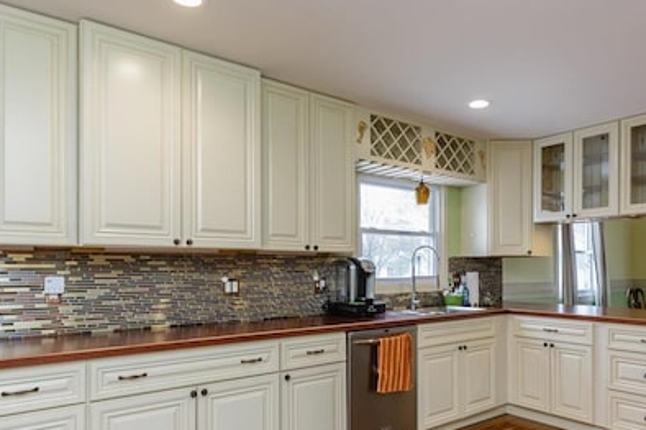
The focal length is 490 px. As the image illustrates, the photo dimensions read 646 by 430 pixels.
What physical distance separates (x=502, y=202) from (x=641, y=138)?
1169 millimetres

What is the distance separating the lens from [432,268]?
13.9ft

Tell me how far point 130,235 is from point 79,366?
68cm

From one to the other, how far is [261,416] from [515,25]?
2.30 metres

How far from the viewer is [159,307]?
2835 mm

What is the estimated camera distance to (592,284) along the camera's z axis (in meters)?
5.62

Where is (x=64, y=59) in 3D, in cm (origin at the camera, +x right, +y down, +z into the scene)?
(-116, -69, 248)

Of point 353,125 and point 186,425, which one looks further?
point 353,125

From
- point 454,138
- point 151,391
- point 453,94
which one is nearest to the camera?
point 151,391

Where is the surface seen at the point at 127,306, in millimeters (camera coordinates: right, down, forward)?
(-1043, 502, 2740)

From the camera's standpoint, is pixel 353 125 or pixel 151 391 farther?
pixel 353 125

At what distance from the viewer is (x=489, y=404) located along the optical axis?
358 centimetres

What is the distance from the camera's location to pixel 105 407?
2113mm

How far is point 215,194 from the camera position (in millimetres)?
2795

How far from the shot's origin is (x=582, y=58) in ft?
8.71

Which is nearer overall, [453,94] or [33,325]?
[33,325]

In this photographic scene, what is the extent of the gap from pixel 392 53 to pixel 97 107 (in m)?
1.48

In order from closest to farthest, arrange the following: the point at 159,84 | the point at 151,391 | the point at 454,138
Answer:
1. the point at 151,391
2. the point at 159,84
3. the point at 454,138

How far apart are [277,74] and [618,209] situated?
2.70 m

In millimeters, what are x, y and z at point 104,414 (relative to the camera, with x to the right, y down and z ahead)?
(-916, 847, 2107)

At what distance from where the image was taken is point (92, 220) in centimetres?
242

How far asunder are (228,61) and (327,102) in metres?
0.71

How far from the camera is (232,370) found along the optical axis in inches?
96.3
